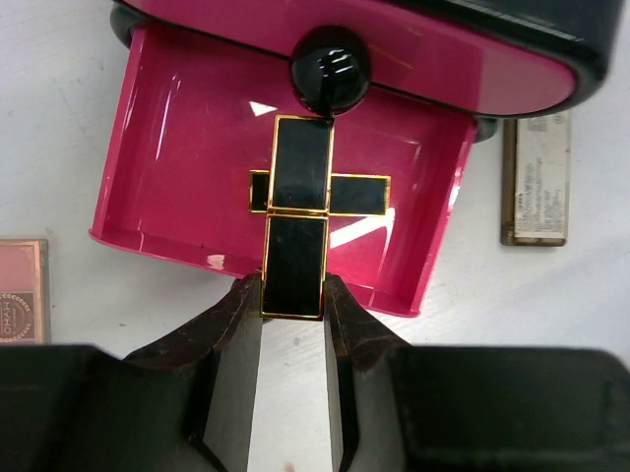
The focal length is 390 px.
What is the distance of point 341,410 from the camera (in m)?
0.063

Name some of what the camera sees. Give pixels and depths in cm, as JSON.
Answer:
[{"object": "beige palette", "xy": [536, 181], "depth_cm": 30.6}, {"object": "black-and-gold lipstick tube", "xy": [300, 167], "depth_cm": 14.0}, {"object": "desk", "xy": [59, 129], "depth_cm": 26.4}]

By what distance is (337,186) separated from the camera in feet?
0.656

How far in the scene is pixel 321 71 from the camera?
0.427 ft

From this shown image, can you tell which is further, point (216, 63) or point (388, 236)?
point (388, 236)

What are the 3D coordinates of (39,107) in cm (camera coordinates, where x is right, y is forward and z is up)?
(-18.4, 26.2, 9.1)

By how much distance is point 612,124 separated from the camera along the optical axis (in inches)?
12.89

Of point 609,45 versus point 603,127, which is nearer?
point 609,45

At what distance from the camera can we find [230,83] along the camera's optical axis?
209 millimetres

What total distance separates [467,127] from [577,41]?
79mm

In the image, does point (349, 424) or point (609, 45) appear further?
point (609, 45)

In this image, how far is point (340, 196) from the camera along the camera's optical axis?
0.201 m

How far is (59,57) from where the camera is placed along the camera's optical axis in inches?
10.35

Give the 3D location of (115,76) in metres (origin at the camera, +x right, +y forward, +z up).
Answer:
(-0.135, 0.269, 0.115)

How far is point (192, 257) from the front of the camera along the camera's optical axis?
0.208 meters

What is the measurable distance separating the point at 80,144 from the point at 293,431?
0.856 ft

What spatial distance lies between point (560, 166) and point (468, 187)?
0.252 ft

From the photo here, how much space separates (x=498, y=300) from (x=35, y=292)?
0.347m
